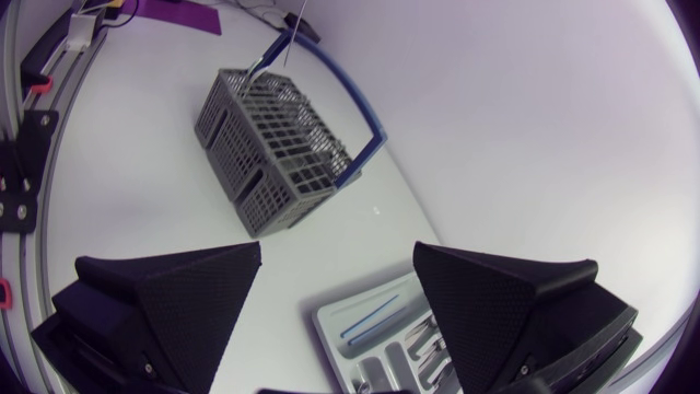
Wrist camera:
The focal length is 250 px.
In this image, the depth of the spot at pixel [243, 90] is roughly 294 mm.
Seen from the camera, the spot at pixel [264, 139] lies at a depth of 266 mm.
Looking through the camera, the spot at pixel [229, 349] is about 207 mm away.
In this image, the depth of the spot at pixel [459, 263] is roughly 66 mm.
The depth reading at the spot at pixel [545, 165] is 525 mm.
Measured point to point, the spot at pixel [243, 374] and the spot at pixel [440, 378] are 396 mm apart.
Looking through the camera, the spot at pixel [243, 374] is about 197 mm away.
